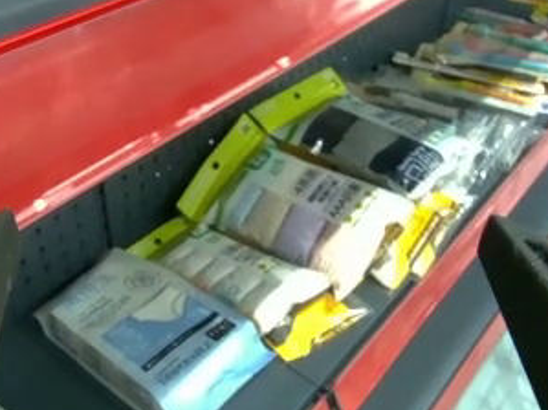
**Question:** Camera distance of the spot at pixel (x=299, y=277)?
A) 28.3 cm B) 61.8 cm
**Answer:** B

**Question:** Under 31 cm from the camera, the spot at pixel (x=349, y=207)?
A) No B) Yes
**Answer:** A

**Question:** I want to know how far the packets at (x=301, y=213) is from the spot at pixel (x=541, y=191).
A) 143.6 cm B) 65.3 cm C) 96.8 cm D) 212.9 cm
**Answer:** C

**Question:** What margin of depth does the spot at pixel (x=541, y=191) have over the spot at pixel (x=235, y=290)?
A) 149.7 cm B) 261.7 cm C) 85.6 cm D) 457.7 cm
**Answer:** C

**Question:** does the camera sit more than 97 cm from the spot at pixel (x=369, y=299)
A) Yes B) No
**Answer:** B

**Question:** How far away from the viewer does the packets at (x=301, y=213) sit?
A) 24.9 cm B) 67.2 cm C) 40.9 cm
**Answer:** B

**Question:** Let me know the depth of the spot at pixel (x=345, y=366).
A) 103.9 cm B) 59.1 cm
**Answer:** B

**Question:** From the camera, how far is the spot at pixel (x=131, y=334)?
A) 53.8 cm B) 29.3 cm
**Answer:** A

